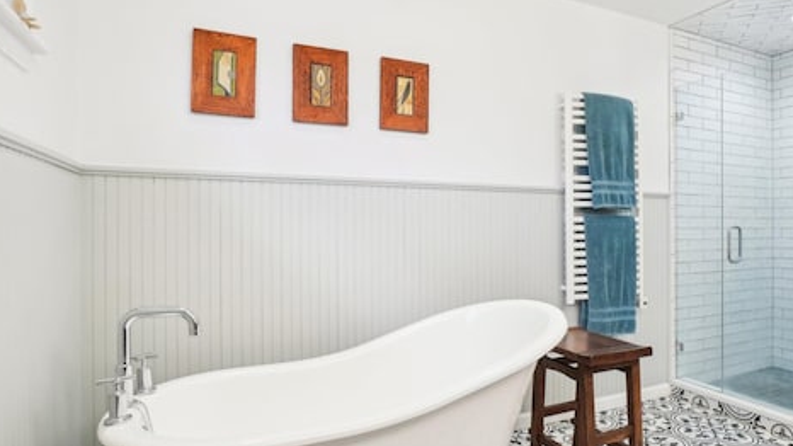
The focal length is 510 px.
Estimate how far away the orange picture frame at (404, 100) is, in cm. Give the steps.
Opposite edges: (405, 60), (403, 132)
Actual size ~ 35.8 cm
Apparent size = sqrt((405 - 403)**2 + (132 - 60)**2) = 72 px
Distance = focal length * actual size / apparent size = 510 * 35.8 / 72 = 253.6 cm
